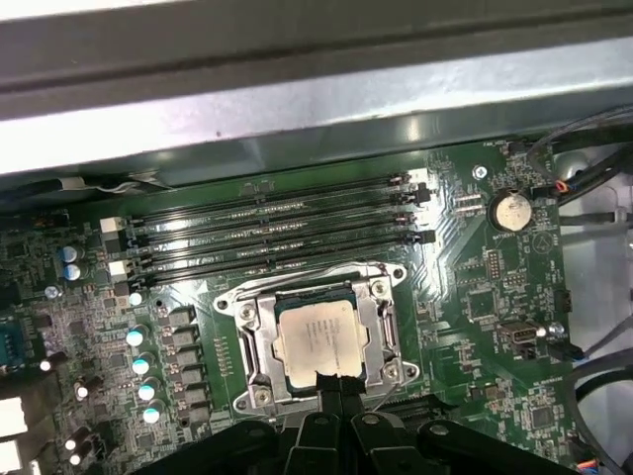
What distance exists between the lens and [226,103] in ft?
0.17

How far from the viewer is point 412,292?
0.704 feet

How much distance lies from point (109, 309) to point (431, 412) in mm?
180

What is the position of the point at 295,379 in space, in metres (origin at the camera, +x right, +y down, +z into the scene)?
(-0.010, 0.071, 0.205)

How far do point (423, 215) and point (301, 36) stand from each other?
6.02 inches

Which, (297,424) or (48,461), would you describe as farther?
(48,461)

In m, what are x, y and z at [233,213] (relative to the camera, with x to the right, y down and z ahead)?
(-0.041, -0.015, 0.201)

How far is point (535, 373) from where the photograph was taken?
0.23m

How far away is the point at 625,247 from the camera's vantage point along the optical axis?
23.8 centimetres

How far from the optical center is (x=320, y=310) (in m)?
0.20

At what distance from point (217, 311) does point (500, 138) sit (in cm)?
17.8

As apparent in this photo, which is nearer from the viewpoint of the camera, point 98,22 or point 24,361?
point 98,22

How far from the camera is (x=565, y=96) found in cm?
6.1

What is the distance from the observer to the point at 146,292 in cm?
20.2

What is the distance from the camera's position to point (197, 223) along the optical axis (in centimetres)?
20.0

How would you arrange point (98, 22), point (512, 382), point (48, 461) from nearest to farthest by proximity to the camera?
1. point (98, 22)
2. point (48, 461)
3. point (512, 382)

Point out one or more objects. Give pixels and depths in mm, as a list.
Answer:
- cpu [314,342]: 204 mm
- motherboard [485,297]: 219 mm

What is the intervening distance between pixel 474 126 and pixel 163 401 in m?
0.20
